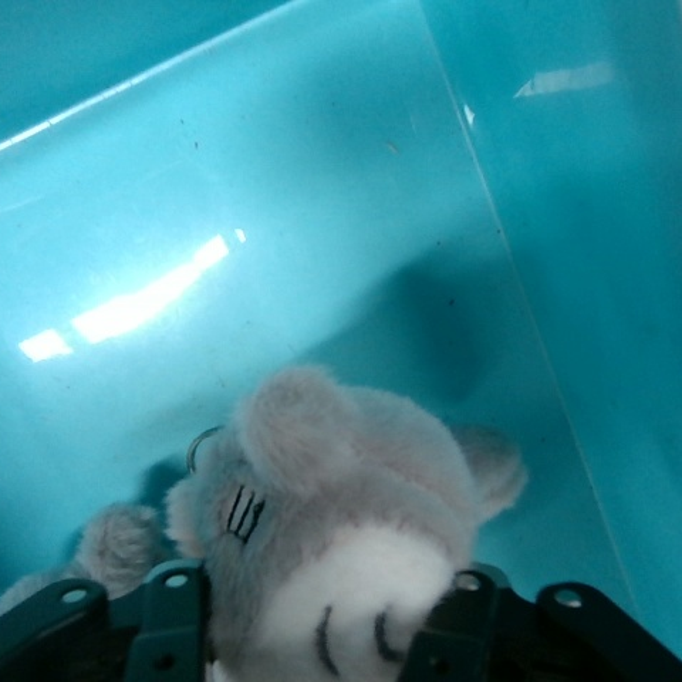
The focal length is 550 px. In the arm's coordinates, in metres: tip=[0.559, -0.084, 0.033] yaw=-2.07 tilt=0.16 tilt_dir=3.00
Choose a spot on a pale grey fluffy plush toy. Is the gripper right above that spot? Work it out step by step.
Pale grey fluffy plush toy: at (331, 510)
Going straight down, the gripper lands at: (335, 494)
Offset right in the picture: about 0.002 m
Offset up in the picture: about 0.043 m (measured in the arm's xy plane; from this camera angle, the point appears below the landing spot)
Picture right, in the arm's axes = (cos(yaw), sin(yaw)) = (cos(-2.07), sin(-2.07)) = (-0.479, -0.878)
Picture up, in the arm's axes = (-sin(yaw), cos(yaw)) = (0.878, -0.479)
Move = offset right * picture right + offset up * picture up = 0.002 * (-0.479, -0.878) + 0.043 * (0.878, -0.479) = (0.037, -0.022) m
New position = tip + move = (0.559, -0.084) + (0.037, -0.022) = (0.596, -0.106) m
Length of the move = sqrt(0.037^2 + (-0.022)^2) = 0.043 m
Lined up (within 0.02 m)? 0.043 >= 0.02, so no
